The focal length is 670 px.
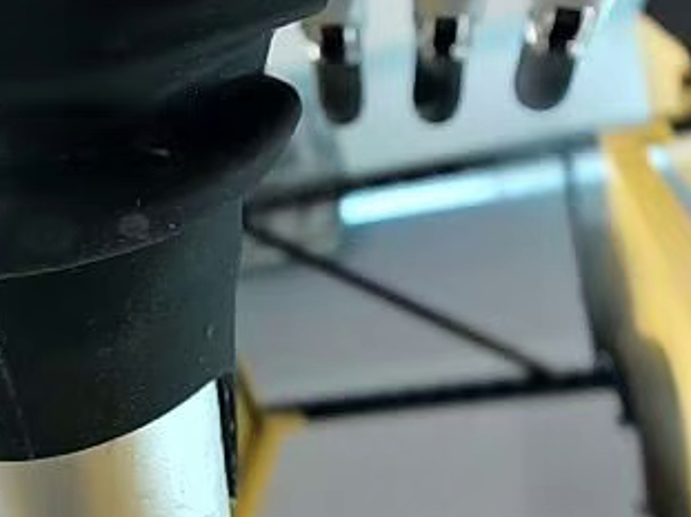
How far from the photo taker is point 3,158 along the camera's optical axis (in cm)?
6.0

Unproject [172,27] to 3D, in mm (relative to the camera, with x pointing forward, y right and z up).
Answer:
(59, -16, 21)

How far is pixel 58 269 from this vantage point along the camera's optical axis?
0.221 feet

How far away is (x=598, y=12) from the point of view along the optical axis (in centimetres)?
16.5

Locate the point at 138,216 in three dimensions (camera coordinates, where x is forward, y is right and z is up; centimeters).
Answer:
(6.6, -2.0, 0.4)

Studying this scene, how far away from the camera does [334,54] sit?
171 mm

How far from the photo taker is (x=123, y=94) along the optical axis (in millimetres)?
61

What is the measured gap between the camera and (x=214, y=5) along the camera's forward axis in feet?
0.20

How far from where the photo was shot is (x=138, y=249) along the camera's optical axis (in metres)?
0.08

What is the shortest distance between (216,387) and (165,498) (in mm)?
16

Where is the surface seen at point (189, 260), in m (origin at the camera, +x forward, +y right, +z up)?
(0.081, -0.019, 0.000)

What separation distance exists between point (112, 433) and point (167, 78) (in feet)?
0.15

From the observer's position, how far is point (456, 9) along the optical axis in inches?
6.44

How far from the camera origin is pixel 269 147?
0.08m

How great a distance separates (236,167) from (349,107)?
0.12 metres

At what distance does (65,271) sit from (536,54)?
0.15m
